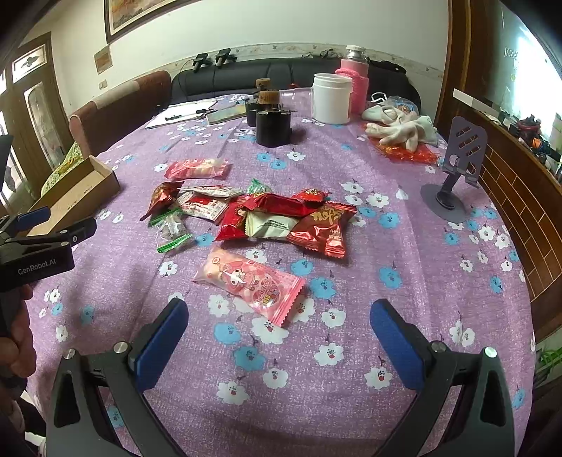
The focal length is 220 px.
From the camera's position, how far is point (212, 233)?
0.718 feet

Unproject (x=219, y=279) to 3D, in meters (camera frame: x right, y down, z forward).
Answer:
(-0.048, 0.034, 0.166)

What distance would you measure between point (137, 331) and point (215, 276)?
9.1 cm

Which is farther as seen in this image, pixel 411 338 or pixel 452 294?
pixel 452 294

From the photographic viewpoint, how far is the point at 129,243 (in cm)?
21.4

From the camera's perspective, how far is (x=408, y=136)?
0.319 metres

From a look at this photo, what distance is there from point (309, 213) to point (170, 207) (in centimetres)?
15.8

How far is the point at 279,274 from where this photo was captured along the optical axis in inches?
6.76

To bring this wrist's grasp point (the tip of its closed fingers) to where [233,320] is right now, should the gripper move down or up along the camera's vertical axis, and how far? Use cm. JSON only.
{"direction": "down", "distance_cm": 2.9}

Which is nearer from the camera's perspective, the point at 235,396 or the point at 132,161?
the point at 235,396

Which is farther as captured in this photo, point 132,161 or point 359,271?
point 132,161

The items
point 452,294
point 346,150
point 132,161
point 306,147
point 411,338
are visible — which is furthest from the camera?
point 132,161

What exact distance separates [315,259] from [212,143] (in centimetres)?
29.3

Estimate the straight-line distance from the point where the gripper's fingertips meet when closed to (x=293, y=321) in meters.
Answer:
0.041

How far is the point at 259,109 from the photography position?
0.377m

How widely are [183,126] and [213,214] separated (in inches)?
15.30

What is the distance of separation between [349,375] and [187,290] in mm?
150

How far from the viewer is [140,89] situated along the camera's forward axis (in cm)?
109.9

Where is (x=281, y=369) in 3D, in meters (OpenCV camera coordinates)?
(0.001, 0.094, 0.132)

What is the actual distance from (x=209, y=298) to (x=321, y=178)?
0.661ft

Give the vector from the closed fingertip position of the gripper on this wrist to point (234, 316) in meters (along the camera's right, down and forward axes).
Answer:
(-0.037, 0.027, 0.031)

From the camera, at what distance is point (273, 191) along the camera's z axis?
0.853 ft

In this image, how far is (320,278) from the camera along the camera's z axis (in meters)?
0.181

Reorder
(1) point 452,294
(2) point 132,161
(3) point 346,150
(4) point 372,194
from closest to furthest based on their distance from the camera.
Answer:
1. (1) point 452,294
2. (4) point 372,194
3. (3) point 346,150
4. (2) point 132,161

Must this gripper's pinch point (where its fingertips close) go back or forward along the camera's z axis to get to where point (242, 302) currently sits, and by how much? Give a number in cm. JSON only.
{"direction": "forward", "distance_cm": 3.8}

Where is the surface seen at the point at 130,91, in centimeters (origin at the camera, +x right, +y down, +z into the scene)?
(-109.1, -105.9, 101.5)

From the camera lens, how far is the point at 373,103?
18.11 inches
